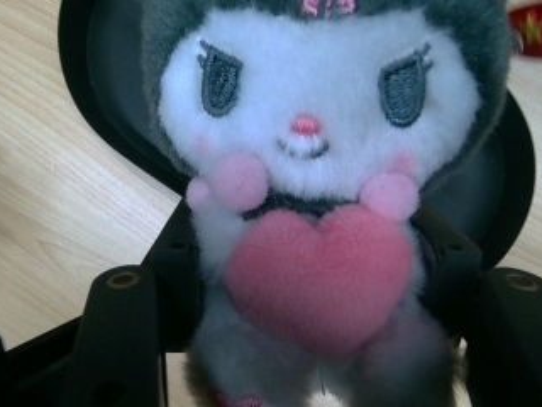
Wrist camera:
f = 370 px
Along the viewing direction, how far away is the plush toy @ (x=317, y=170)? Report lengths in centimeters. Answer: 7.3 cm.
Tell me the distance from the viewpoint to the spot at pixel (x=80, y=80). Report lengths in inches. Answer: 9.1 in.
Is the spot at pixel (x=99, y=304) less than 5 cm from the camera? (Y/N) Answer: N.
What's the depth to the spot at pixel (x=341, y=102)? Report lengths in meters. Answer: 0.070 m.
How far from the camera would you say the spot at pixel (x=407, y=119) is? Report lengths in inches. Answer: 2.8 in.
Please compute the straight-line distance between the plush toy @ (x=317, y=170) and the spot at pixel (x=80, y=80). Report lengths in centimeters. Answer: 21.7 cm.
